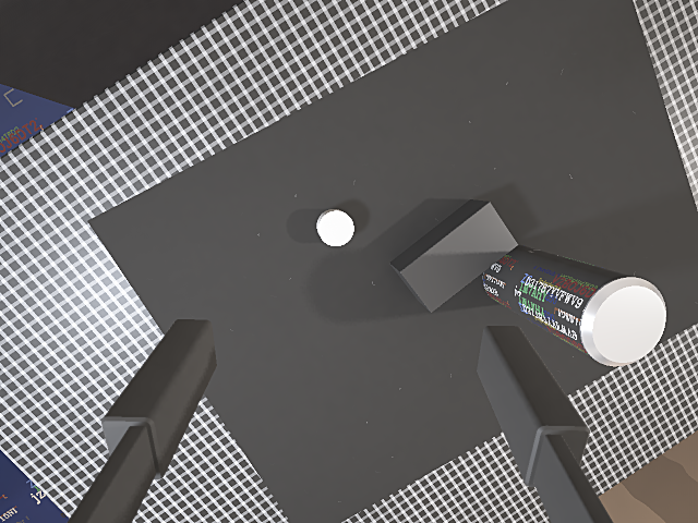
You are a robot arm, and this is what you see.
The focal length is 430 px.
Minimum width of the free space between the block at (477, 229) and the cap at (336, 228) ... 4 centimeters
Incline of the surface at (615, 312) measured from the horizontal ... 0°
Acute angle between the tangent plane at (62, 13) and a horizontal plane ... 90°
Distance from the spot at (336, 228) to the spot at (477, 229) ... 10 centimeters
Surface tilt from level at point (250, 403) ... 0°
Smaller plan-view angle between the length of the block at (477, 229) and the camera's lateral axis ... 37°
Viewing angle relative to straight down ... 13°
